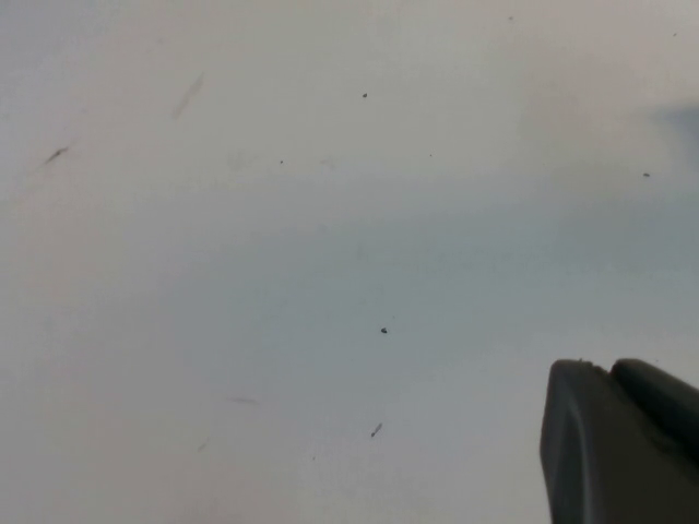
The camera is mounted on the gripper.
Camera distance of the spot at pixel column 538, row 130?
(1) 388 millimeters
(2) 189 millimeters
(1)
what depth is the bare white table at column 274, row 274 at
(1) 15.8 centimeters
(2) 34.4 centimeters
(2)
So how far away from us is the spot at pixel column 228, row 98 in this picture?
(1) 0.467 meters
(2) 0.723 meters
(1)
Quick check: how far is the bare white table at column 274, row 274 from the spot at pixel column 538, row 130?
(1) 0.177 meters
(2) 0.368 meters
(1)
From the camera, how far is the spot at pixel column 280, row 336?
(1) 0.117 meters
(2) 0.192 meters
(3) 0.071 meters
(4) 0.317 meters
(4)
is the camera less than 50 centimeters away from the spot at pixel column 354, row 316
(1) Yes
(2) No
(1)
